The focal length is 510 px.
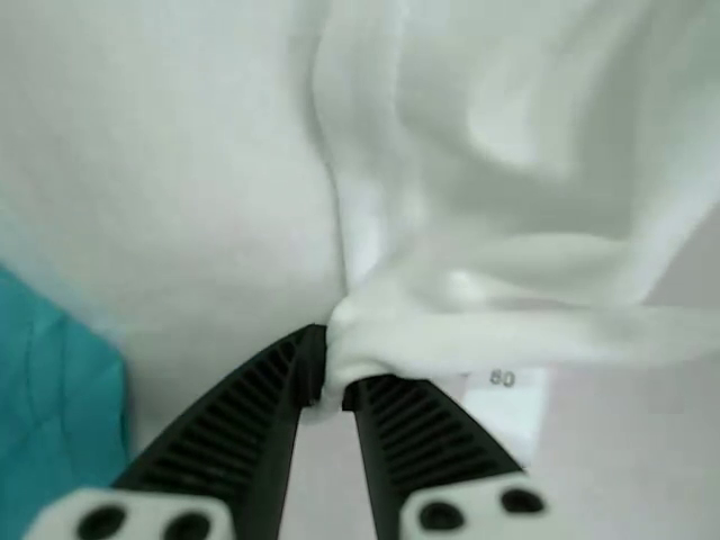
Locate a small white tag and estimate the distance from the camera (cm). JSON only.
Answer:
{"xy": [507, 395], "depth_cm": 12.3}

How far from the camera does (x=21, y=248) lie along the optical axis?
121 millimetres

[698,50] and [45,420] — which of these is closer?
[698,50]

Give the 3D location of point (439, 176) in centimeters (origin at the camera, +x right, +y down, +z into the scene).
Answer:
(1.8, -2.1, 11.4)

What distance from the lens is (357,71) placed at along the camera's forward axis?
10.5cm

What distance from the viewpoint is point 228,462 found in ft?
0.282

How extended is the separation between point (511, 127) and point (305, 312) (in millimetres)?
62

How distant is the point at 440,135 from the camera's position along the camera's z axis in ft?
0.360

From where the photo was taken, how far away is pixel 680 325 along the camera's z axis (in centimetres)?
11.5

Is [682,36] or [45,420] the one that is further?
[45,420]

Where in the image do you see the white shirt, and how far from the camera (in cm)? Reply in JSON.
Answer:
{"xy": [505, 225], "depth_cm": 11.6}

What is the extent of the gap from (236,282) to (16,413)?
6.5 cm

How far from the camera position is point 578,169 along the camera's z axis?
0.369 ft

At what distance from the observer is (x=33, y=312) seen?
0.398 feet

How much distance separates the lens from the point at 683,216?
0.110 metres

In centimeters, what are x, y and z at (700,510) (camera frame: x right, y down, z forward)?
(8.8, 6.2, 13.0)

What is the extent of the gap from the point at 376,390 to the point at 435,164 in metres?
0.051

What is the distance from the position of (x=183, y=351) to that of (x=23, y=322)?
0.037 meters
